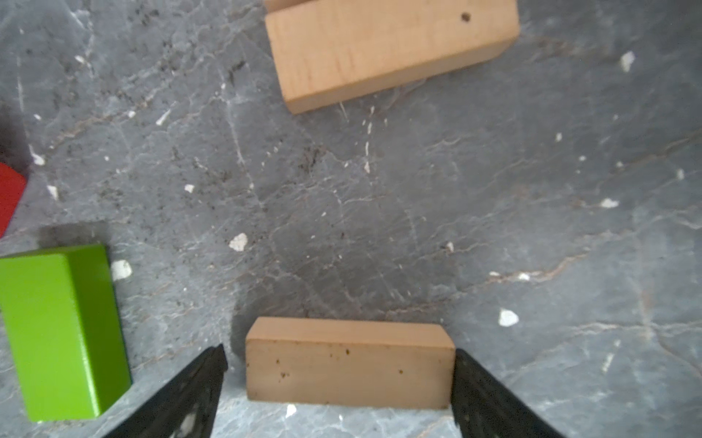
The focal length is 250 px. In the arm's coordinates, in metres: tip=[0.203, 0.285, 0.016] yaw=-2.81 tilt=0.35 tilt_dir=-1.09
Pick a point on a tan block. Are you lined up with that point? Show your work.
Tan block: pixel (313, 361)
Going straight down, the gripper lands at: (332, 360)
Offset right in the picture ≈ -0.007 m
Offset up in the picture ≈ 0.004 m
Picture right, in the arm's axes = (cos(yaw), sin(yaw)) = (cos(-2.81), sin(-2.81)) = (-0.946, -0.326)
Picture up, in the arm's axes = (-sin(yaw), cos(yaw)) = (0.326, -0.946)
Move = offset right * picture right + offset up * picture up = -0.007 * (-0.946, -0.326) + 0.004 * (0.326, -0.946) = (0.008, -0.002) m
Target = tip + move = (0.203, 0.285) + (0.008, -0.002) = (0.211, 0.283) m
Length of the move = sqrt(0.008^2 + (-0.002)^2) = 0.008 m
Lined up (within 0.02 m)? 0.008 < 0.02, so yes
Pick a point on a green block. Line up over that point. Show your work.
Green block: pixel (57, 295)
Going straight down, the gripper lands at: (332, 360)
Offset right in the picture ≈ -0.098 m
Offset up in the picture ≈ 0.025 m
Picture right, in the arm's axes = (cos(yaw), sin(yaw)) = (cos(-2.81), sin(-2.81)) = (-0.946, -0.326)
Picture up, in the arm's axes = (-sin(yaw), cos(yaw)) = (0.326, -0.946)
Move = offset right * picture right + offset up * picture up = -0.098 * (-0.946, -0.326) + 0.025 * (0.326, -0.946) = (0.101, 0.008) m
Target = tip + move = (0.203, 0.285) + (0.101, 0.008) = (0.304, 0.293) m
Length of the move = sqrt(0.101^2 + 0.008^2) = 0.101 m
Already lined up (within 0.02 m)? 0.101 >= 0.02, so no
